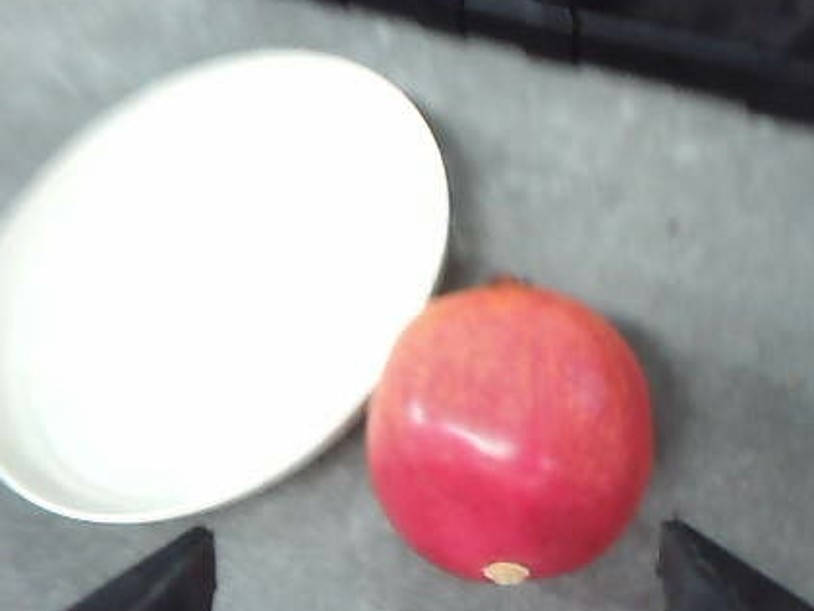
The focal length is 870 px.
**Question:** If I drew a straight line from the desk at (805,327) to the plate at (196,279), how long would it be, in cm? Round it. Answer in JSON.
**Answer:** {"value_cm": 23}

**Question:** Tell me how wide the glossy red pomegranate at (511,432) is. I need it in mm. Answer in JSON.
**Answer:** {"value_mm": 73}

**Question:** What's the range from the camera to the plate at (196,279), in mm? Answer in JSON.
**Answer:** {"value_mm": 356}

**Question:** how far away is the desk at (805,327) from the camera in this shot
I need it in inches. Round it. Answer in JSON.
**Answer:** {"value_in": 10}

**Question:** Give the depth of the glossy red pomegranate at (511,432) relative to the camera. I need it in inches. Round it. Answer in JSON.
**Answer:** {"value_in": 8}

